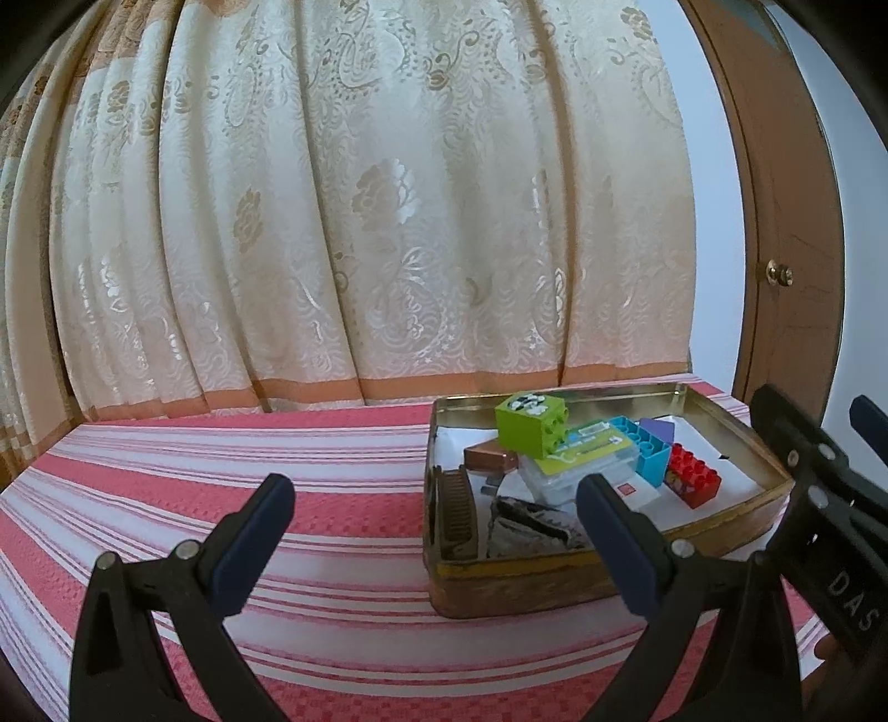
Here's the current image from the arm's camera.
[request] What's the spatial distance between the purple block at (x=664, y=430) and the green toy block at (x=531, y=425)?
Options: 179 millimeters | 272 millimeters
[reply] 179 millimeters
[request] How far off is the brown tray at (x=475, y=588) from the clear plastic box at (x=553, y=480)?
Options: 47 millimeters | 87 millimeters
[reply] 87 millimeters
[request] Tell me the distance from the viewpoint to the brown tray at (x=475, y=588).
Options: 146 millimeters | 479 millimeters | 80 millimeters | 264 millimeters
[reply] 146 millimeters
